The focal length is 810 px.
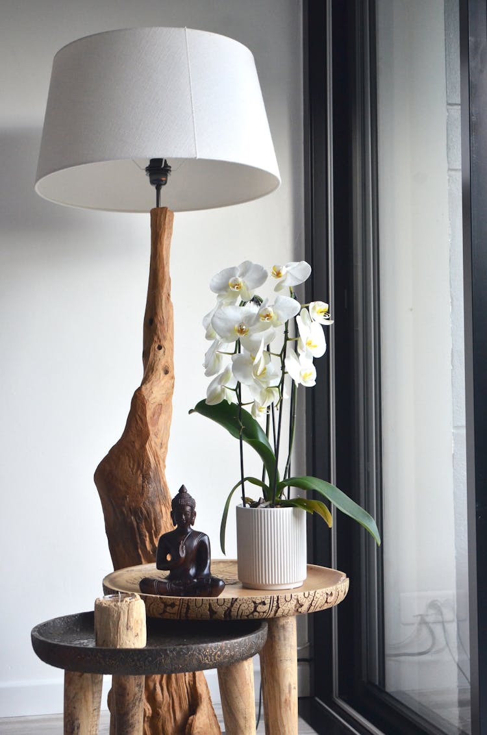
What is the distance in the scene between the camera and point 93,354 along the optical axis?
199 centimetres

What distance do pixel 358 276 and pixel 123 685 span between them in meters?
1.15

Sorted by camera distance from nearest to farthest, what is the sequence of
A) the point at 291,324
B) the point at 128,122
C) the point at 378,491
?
1. the point at 128,122
2. the point at 378,491
3. the point at 291,324

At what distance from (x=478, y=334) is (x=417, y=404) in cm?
33

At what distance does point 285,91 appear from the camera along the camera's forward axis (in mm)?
2117

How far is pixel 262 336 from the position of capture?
1183mm

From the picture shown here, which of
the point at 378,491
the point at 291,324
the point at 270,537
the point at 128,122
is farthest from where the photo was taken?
the point at 291,324

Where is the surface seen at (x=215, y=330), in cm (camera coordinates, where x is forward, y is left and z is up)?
(119, 4, 5)

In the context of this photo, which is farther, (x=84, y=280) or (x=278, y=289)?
(x=84, y=280)

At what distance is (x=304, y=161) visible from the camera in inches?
83.0

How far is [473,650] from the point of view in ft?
4.18

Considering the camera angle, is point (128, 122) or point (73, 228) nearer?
point (128, 122)

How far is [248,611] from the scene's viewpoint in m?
1.14

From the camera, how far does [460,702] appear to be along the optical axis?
55.1 inches

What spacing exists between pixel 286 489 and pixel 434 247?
0.89 meters

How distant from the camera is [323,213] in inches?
80.0

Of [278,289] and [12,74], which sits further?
[12,74]

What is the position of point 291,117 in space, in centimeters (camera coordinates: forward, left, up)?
(212, -12, 65)

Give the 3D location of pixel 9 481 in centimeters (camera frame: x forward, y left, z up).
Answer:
(194, 56, -27)

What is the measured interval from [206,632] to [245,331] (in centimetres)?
44

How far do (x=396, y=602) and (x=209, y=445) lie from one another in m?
0.61

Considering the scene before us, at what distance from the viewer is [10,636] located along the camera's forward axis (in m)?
1.91

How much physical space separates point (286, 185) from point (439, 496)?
0.96m
